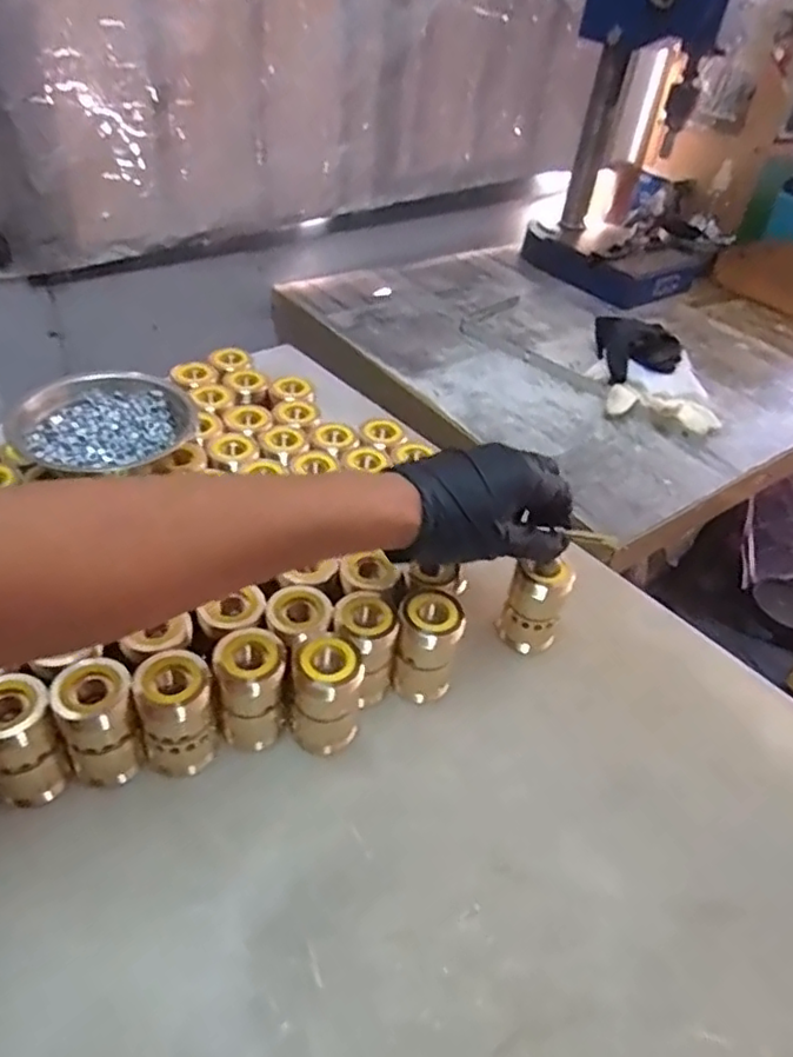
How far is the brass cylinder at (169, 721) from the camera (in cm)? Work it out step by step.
Edge pixels: (168, 650), (182, 776)
Actual size ≈ 7.4 cm
Size in the image = √((182 − 168)² + (776 − 650)²) = 127 px
Focal length ≈ 700 px
Depth = focal length × actual size / size in the image = 700 × 7.4 / 127 = 40.8 cm
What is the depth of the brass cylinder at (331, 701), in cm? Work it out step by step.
Edge pixels: (328, 633), (325, 756)
Actual size ≈ 7.5 cm
Size in the image = √((328 − 325)² + (756 − 633)²) = 123 px
Depth = focal length × actual size / size in the image = 700 × 7.5 / 123 = 42.7 cm
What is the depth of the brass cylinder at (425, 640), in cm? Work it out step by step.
Edge pixels: (434, 590), (423, 704)
Actual size ≈ 7.6 cm
Size in the image = √((434 − 423)² + (704 − 590)²) = 115 px
Depth = focal length × actual size / size in the image = 700 × 7.6 / 115 = 46.3 cm
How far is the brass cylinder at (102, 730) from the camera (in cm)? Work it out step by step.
Edge pixels: (84, 659), (106, 787)
Actual size ≈ 7.4 cm
Size in the image = √((106 − 84)² + (787 − 659)²) = 130 px
Depth = focal length × actual size / size in the image = 700 × 7.4 / 130 = 39.8 cm
